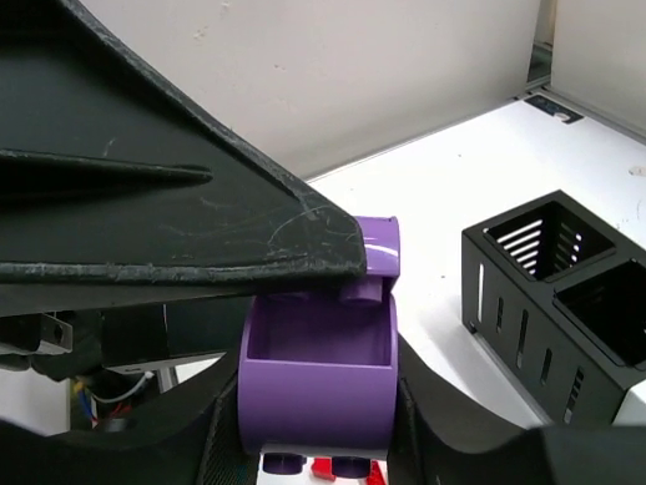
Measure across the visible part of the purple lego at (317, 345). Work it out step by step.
True size ≈ 3.3 cm
Opposite edges: (242, 345), (397, 347)
Apparent size = √((397 - 242)² + (347 - 345)²) = 155 px
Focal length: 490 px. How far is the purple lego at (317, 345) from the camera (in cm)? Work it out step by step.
Depth = focal length × true size / apparent size = 490 × 3.3 / 155 = 10.4 cm
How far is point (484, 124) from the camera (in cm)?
80.2
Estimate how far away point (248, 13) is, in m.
0.65
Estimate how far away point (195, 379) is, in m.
0.10
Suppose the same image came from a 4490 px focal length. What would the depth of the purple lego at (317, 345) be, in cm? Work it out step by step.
Depth = focal length × true size / apparent size = 4490 × 3.3 / 155 = 95.6 cm
